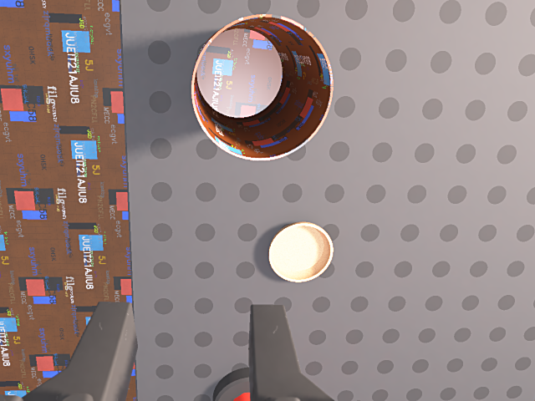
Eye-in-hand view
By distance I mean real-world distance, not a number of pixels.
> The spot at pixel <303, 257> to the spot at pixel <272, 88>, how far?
Roughly 185 millimetres.
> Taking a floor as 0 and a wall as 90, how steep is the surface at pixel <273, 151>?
Roughly 90 deg.
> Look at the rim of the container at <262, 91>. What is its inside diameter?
Roughly 85 millimetres.
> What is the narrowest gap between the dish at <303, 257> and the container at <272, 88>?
Roughly 118 millimetres.
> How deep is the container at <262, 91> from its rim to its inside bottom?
Roughly 151 millimetres.
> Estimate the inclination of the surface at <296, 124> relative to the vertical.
Roughly 0 deg.
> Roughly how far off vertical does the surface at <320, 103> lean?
Roughly 0 deg.
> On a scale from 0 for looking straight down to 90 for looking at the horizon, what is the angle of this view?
Roughly 22 deg.
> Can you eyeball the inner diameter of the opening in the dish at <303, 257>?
Roughly 63 millimetres.
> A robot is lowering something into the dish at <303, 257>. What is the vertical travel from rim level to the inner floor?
Roughly 13 millimetres.
